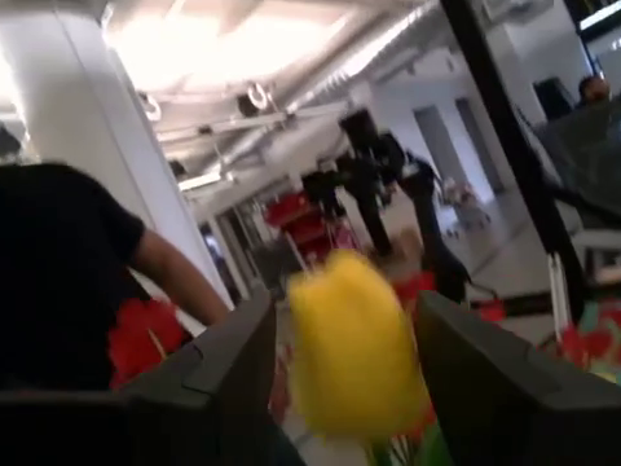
Q1. Would you say the point at (196, 66) or the point at (62, 139) is farther from the camera?
A: the point at (196, 66)
B: the point at (62, 139)
A1. A

Q2. Estimate depth: the point at (167, 225).
A: 1.6 metres
B: 2.7 metres
A2. B

Q3. Report the depth value at the point at (269, 225).
A: 4.8 metres
B: 2.8 metres
A3. A

Q4. Work out how far the point at (265, 284) is from the camera's viewpoint.
A: 3.8 metres
B: 2.0 metres
A4. A

Q5. Please determine how far apart the point at (167, 225) and the point at (269, 225) are.
A: 1.2 metres
B: 2.1 metres
A5. B

Q6. Quick one: depth of the point at (283, 146)?
A: 7.5 metres
B: 10.6 metres
C: 5.4 metres
A6. C

